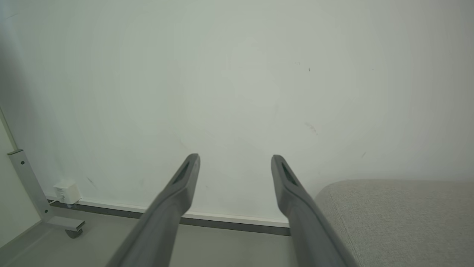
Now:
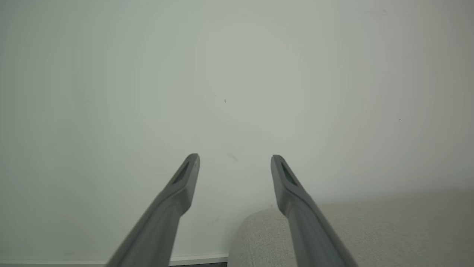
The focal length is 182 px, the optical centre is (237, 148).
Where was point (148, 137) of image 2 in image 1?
[234, 108]
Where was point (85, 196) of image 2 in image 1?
[182, 159]
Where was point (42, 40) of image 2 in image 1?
[150, 25]
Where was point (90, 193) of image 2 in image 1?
[185, 157]
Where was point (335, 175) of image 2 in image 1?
[429, 151]
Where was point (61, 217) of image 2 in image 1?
[163, 176]
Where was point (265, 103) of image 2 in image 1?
[353, 69]
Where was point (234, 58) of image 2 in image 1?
[322, 23]
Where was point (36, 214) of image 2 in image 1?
[144, 172]
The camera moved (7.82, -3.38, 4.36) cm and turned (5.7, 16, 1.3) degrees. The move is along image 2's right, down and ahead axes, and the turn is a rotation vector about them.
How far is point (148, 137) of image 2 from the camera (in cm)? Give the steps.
Same point in image 1: (234, 108)
Lens distortion: small
Without the rotation = (234, 108) rotated by (-5.7, -16, -1.3) degrees = (181, 126)
Parallax in x = 181 - 148 = 33 px
Pixels from centre = 181 - 237 = -56 px
Depth = (focal length * move right - pixels from centre * move ahead) / parallax = (182 * 7.82 - (-56) * 4.36) / 33 = (1423.24 - (-244.16)) / 33 = 1667.4 / 33 = 50.5 cm
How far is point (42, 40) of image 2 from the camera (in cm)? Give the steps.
Same point in image 1: (150, 25)
Lens distortion: too large to triangulate
Estimated depth ~ 41.0 cm
